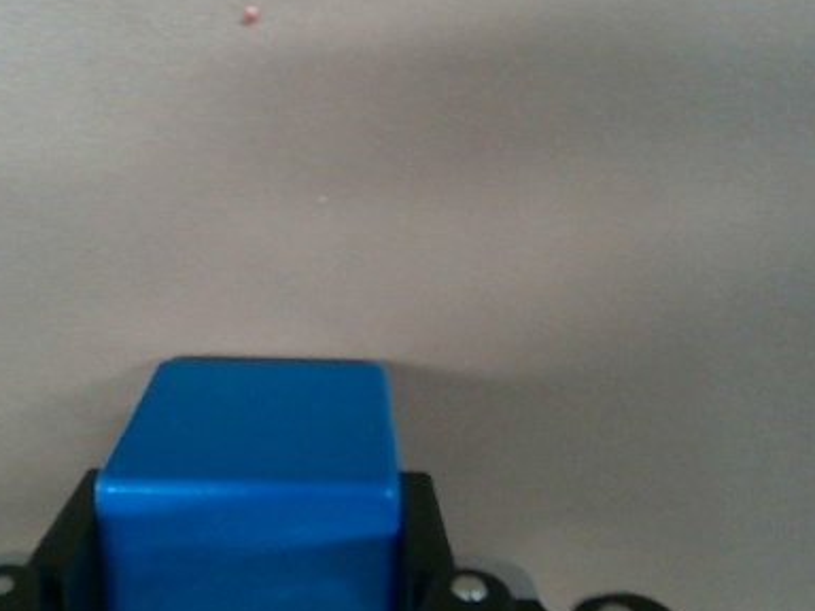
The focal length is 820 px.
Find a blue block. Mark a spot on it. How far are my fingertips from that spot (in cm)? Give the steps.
Where the fingertips would meet: pixel (263, 518), depth: about 16.4 cm
Blue block: pixel (249, 493), depth: about 13.3 cm
Ahead = object depth - fingertip depth = 13.3 - 16.4 = -3.1 cm
Right of the fingertips: about 0.0 cm
Down from the fingertips: about -1.5 cm
Total distance = sqrt(ahead^2 + right^2 + down^2) = sqrt((-3.1)^2 + 0.0^2 + (-1.5)^2) = 3.4 cm
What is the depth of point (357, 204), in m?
0.174
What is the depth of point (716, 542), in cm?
19.0
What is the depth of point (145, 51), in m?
0.168
